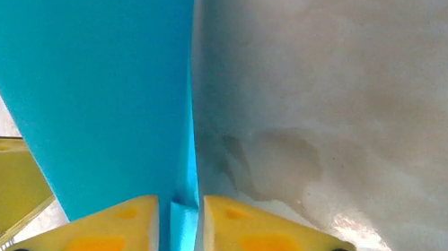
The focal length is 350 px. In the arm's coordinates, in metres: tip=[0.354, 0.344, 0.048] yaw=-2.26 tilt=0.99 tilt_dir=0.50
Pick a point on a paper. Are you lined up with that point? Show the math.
Paper: pixel (78, 29)
Spot straight below the gripper: (271, 180)
Offset right in the picture ~ -0.041 m
Offset up in the picture ~ 0.049 m
Picture right, in the arm's axes = (cos(yaw), sin(yaw)) = (cos(-2.26), sin(-2.26)) = (-0.636, -0.772)
Picture up, in the arm's axes = (-sin(yaw), cos(yaw)) = (0.772, -0.636)
Move = offset right * picture right + offset up * picture up = -0.041 * (-0.636, -0.772) + 0.049 * (0.772, -0.636) = (0.064, 0.000) m
Target = tip + move = (0.354, 0.344) + (0.064, 0.000) = (0.418, 0.344) m
Length of the move = sqrt(0.064**2 + 0.000**2) = 0.064 m
Lined up (within 0.02 m)? 0.064 >= 0.02, so no
